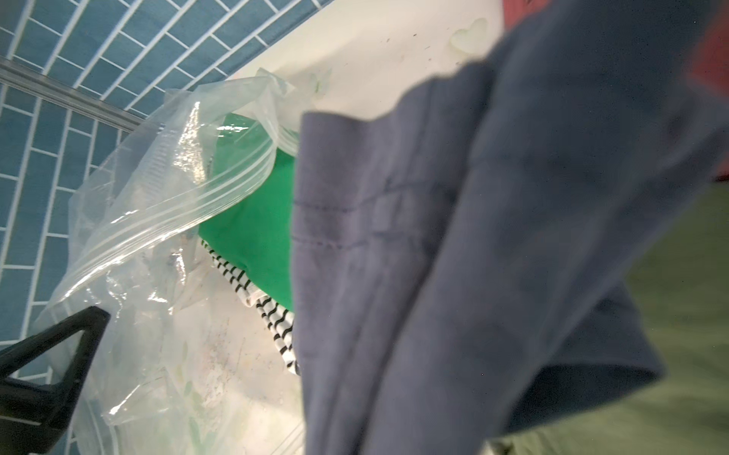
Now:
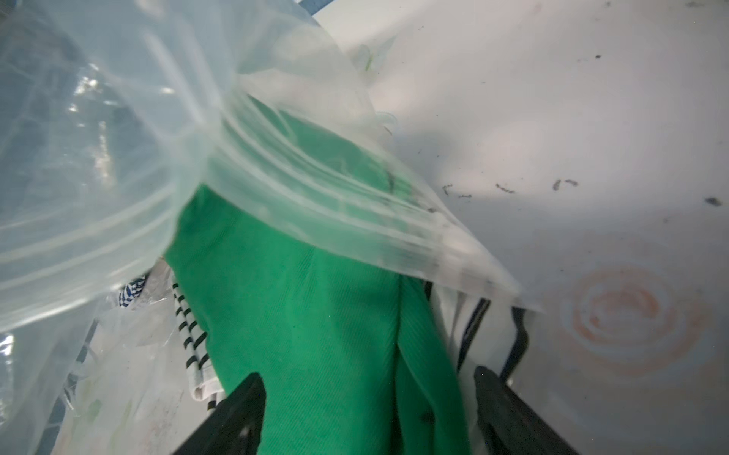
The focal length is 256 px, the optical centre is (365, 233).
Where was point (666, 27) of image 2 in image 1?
[448, 73]
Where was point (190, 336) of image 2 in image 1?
[233, 275]
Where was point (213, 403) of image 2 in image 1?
[259, 304]
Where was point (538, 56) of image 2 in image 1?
[403, 86]
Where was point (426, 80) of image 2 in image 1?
[351, 100]
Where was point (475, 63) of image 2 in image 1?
[375, 89]
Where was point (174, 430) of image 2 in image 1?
[228, 340]
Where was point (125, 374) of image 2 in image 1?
[174, 329]
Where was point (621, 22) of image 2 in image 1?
[434, 69]
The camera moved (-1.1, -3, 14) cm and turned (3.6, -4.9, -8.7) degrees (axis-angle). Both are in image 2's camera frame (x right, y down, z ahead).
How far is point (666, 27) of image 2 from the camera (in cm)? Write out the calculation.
Match in image 1: (448, 73)
Lens distortion: small, but non-square pixels can throw off triangulation
Estimated depth ≈ 11.6 cm
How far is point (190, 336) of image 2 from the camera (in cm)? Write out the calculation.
Match in image 1: (233, 275)
Lens distortion: small
Without the rotation = (233, 275) rotated by (-3.6, 4.9, 8.7) degrees = (253, 271)
Shift in y = 271 − 336 = -65 px
Pixels from centre = 271 − 233 = 38 px
Depth = (focal length × move down − pixels from centre × move ahead) / shift = (256 × (-3) − 38 × 14) / (-65) = (-768 − 532) / (-65) = -1300 / (-65) = 20.0 cm
